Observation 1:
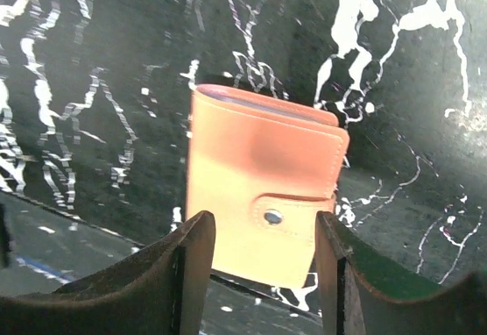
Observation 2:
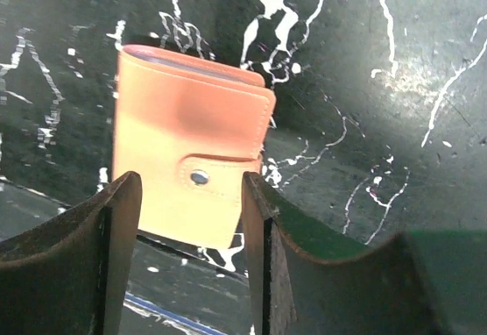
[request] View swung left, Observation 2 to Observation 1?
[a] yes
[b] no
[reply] [a] yes
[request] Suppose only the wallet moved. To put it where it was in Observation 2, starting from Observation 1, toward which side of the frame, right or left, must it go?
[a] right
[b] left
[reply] [b] left
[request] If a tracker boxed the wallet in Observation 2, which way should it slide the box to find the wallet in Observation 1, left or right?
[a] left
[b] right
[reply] [b] right
